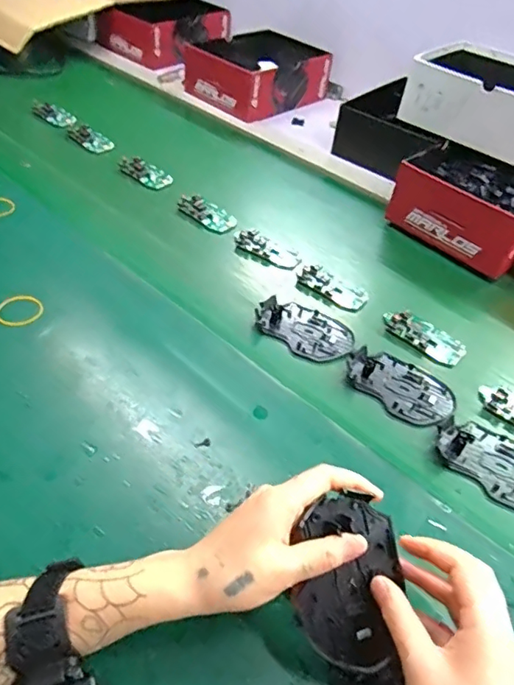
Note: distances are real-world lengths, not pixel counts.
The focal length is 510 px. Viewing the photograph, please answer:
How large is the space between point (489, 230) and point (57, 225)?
1.845 feet

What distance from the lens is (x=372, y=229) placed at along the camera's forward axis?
74.7cm

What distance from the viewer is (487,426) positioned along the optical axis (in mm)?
516

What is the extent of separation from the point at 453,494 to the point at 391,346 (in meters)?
0.185

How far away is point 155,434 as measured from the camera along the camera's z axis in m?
0.477

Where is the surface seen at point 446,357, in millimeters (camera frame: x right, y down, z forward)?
(217, 17, 580)

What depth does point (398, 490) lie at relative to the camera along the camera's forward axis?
455mm

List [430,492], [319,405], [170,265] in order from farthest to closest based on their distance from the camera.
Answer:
[170,265], [319,405], [430,492]

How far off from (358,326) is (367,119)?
1.433 ft

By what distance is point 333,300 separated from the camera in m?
0.634

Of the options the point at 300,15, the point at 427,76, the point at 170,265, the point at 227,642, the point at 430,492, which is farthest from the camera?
the point at 300,15

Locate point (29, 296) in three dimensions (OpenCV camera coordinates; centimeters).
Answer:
(-26.1, -5.3, 58.3)

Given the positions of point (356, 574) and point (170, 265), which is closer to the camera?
point (356, 574)

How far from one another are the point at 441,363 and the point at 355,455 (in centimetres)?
17.3

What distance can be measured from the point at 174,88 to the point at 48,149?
0.346 m

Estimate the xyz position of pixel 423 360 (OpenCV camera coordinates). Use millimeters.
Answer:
(190, 21, 578)

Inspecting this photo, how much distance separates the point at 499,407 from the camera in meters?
0.527

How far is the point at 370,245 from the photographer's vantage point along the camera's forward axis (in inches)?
28.31

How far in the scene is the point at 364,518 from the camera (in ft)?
1.169

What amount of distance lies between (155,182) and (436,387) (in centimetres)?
52.2

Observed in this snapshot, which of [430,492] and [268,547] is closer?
[268,547]

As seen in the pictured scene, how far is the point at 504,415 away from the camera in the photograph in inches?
20.57

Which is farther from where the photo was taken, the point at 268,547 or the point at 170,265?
the point at 170,265
